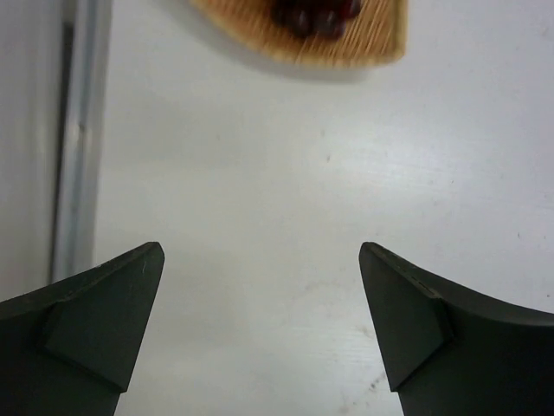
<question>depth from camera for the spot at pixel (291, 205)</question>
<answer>32.0cm</answer>
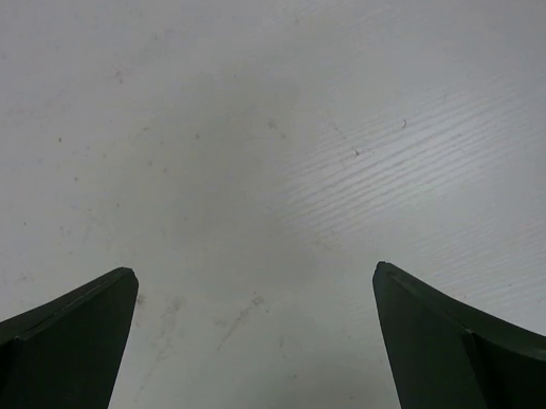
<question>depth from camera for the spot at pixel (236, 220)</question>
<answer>30.8cm</answer>
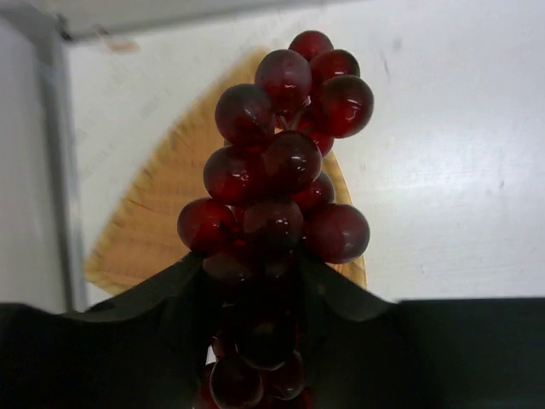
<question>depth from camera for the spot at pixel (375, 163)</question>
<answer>29.2cm</answer>
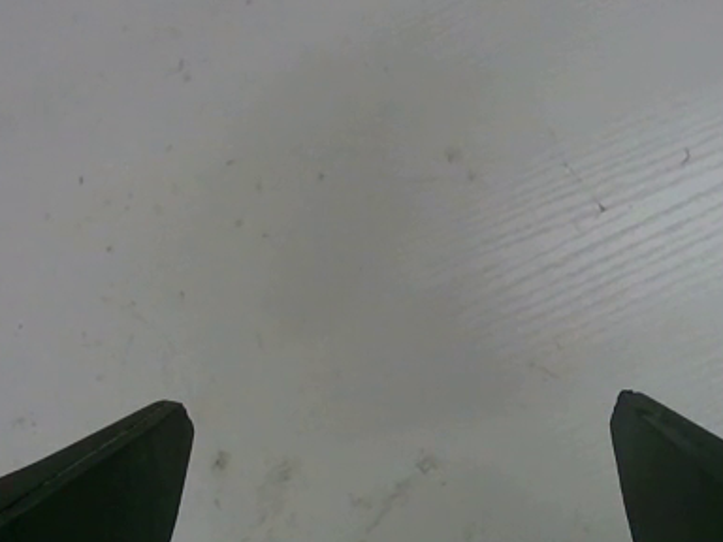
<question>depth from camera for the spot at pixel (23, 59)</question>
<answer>40.7cm</answer>
